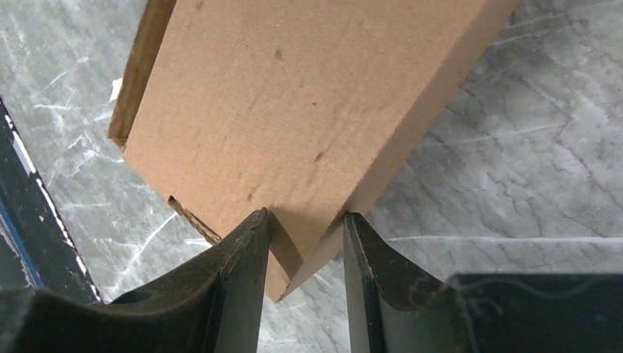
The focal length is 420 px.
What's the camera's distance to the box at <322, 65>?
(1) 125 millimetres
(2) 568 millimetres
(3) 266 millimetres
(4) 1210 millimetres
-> (1)
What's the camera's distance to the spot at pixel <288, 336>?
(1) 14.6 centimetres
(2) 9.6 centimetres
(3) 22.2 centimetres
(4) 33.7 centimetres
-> (3)
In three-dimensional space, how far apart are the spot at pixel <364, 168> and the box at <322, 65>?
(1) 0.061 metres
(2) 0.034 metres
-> (2)
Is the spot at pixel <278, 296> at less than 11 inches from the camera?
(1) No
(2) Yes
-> (2)
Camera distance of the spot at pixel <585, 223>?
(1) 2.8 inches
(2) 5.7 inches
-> (2)
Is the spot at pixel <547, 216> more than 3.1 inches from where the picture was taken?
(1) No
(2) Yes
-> (2)
